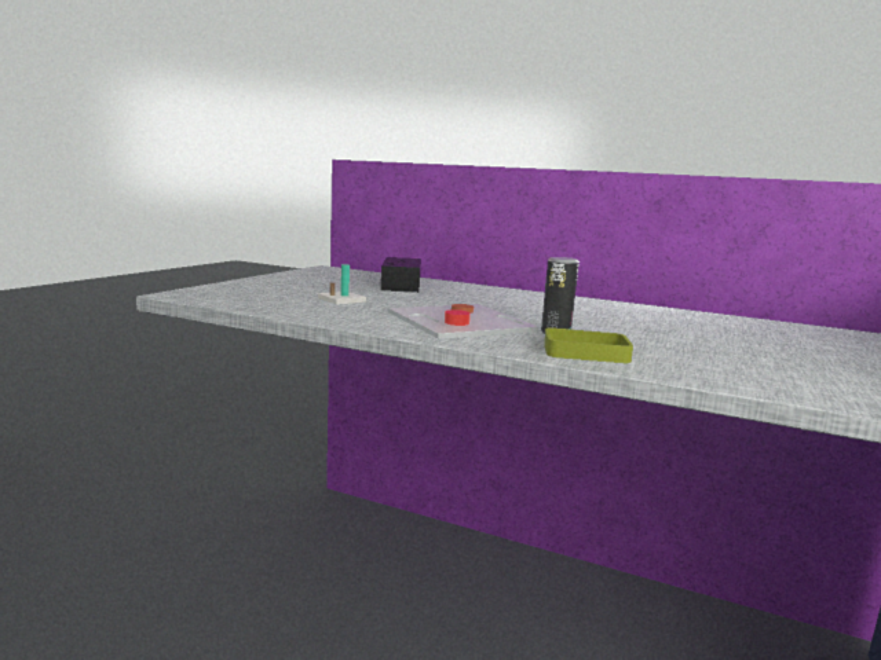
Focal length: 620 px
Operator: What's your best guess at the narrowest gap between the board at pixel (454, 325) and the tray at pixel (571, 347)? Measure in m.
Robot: 0.07m
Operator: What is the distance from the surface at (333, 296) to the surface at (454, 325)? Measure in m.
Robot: 0.32m
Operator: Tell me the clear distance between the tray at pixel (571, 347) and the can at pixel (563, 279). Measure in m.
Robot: 0.05m
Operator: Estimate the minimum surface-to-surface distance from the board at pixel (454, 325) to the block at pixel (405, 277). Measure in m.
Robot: 0.19m
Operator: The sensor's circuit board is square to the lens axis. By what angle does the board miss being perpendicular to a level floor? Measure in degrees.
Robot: 13 degrees
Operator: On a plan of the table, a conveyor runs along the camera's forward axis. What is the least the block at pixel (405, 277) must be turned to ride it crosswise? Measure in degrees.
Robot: 89 degrees
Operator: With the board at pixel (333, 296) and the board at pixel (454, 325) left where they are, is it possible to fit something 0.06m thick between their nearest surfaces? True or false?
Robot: True
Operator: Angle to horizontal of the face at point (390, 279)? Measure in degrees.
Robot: 90 degrees
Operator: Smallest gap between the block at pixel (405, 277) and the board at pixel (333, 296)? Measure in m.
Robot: 0.11m
